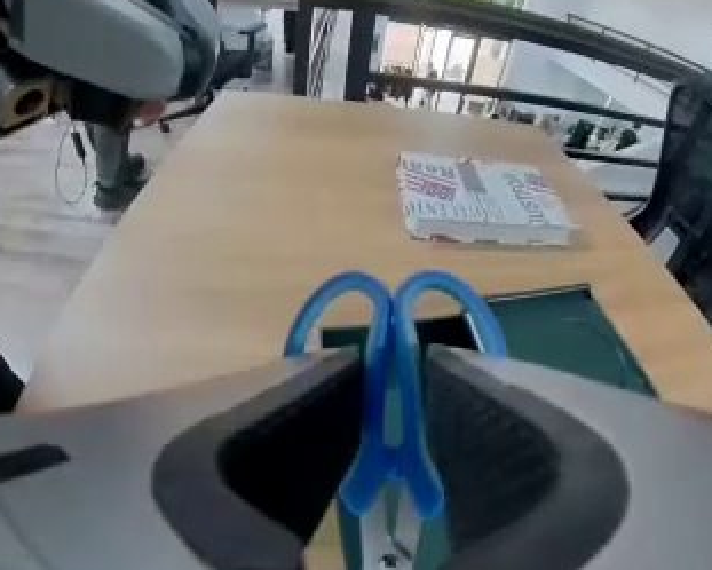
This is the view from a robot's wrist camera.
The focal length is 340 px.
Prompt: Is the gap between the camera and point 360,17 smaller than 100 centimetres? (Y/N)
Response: Y

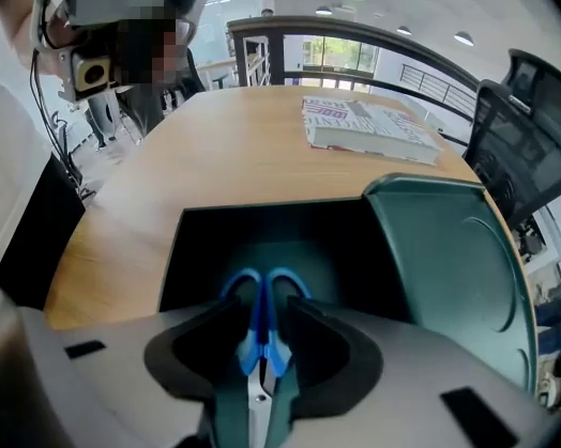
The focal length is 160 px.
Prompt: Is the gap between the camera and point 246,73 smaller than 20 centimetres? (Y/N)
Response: N

